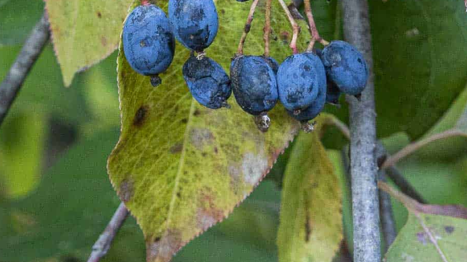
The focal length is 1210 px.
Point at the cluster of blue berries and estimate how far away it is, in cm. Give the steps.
Position in the image: (246, 70)
Edge pixels: (126, 19), (359, 94)
Apparent size = √((359 − 126)² + (94 − 19)²) = 245 px
Physical size ≈ 3.9 cm
Distance = focal length × physical size ÷ apparent size = 1210 × 3.9 ÷ 245 = 19.3 cm
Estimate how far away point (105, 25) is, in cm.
22.8
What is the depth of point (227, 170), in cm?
21.0
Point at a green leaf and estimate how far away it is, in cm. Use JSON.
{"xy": [189, 135], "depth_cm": 21.0}
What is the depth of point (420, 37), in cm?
26.4
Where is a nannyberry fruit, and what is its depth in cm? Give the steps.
Position in the image: (148, 41)
Edge pixels: (144, 6), (154, 86)
Apparent size = √((154 − 144)² + (86 − 6)²) = 81 px
Physical size ≈ 1.3 cm
Distance = focal length × physical size ÷ apparent size = 1210 × 1.3 ÷ 81 = 19.4 cm
